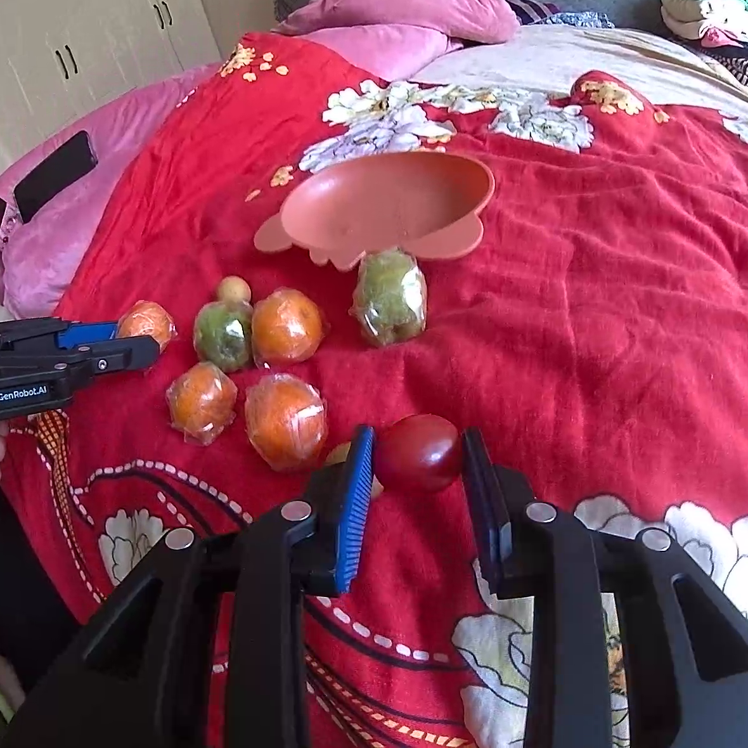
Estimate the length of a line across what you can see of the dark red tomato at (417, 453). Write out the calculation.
Physical size ≈ 2.4 cm
Endpoints: (417, 414), (417, 491)
Size in pixels = 491 − 414 = 77 px
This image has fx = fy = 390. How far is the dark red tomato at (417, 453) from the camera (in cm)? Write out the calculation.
Depth = focal length × physical size ÷ size in pixels = 390 × 2.4 ÷ 77 = 12.2 cm
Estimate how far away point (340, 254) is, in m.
0.219
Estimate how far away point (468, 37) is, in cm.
77.2
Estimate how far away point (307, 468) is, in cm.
16.3
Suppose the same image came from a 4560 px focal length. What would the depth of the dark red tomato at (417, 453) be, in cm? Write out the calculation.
Depth = focal length × physical size ÷ size in pixels = 4560 × 2.4 ÷ 77 = 142.1 cm
